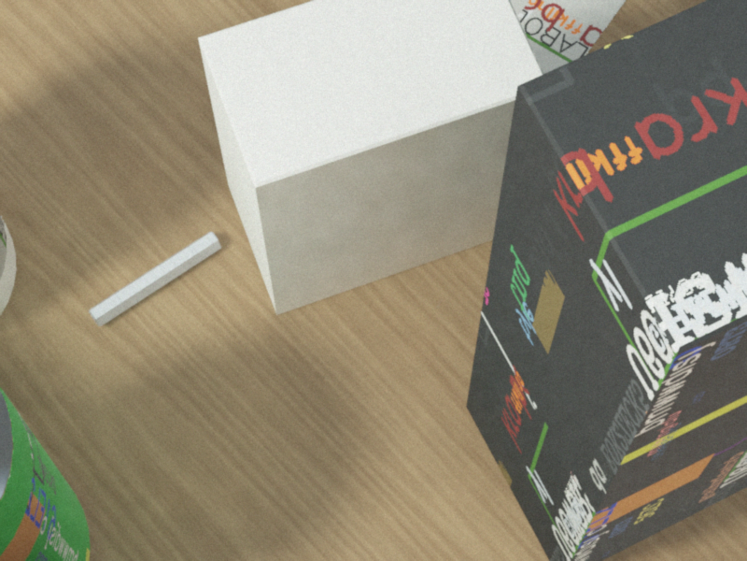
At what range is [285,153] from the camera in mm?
447

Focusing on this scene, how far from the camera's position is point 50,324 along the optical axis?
21.11 inches

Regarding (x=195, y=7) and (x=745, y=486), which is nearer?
(x=745, y=486)

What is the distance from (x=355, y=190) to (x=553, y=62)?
12.9 centimetres

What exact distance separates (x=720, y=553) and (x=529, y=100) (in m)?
0.231

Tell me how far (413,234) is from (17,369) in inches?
5.26

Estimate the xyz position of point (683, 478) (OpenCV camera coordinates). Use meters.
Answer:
(0.081, 0.052, 0.439)

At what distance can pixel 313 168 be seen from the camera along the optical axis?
0.447 m

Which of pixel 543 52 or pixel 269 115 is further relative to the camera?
pixel 543 52

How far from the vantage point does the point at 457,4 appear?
1.522 feet

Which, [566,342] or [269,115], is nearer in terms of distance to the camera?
[566,342]

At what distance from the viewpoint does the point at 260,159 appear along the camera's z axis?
44.7cm

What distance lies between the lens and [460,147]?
0.469 m

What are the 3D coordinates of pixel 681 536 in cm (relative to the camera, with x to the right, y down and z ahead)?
(9.4, 7.8, 51.0)

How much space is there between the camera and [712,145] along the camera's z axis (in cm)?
32.0

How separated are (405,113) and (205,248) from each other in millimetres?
113

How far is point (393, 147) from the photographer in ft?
1.486

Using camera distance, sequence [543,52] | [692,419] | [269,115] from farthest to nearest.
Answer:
[543,52] > [269,115] > [692,419]

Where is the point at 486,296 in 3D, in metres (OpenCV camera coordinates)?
(0.029, 0.004, 0.431)

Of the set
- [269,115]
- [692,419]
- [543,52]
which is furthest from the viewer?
[543,52]

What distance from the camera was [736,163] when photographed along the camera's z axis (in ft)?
1.046

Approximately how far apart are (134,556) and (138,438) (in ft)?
0.122

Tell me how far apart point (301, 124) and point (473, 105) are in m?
0.047
